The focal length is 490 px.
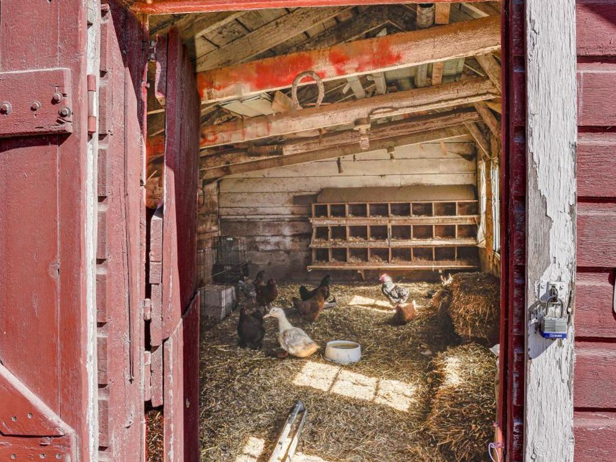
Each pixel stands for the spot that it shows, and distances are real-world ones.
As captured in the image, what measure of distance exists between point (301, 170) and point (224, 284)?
115 inches

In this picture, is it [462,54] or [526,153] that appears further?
[462,54]

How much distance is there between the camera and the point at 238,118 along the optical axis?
6284mm

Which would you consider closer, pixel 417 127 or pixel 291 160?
pixel 417 127

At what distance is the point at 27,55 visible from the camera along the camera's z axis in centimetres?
151

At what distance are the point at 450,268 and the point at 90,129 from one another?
8.54 meters

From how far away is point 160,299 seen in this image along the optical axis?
198 cm

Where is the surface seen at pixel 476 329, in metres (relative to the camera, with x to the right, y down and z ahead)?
(2.10, 1.21, 6.10)

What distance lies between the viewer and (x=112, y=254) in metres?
1.65

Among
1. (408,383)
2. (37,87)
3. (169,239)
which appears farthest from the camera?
(408,383)

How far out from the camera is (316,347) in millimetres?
6433

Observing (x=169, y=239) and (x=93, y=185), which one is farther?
(x=169, y=239)

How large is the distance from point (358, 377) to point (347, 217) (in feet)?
14.9

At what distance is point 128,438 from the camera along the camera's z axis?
1.79 m

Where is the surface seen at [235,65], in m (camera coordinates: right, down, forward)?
(-0.52, -1.19, 3.48)

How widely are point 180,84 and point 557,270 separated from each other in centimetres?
172

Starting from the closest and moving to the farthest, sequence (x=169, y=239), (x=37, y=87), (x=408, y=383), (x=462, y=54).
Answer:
(x=37, y=87)
(x=169, y=239)
(x=462, y=54)
(x=408, y=383)

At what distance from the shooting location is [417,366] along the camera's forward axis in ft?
19.5

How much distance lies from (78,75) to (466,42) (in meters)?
2.65

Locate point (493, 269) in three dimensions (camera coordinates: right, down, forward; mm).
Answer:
(2960, 609, 7776)

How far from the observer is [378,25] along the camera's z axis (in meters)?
4.17

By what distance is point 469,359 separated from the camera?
211 inches

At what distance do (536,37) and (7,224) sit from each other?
67.6 inches
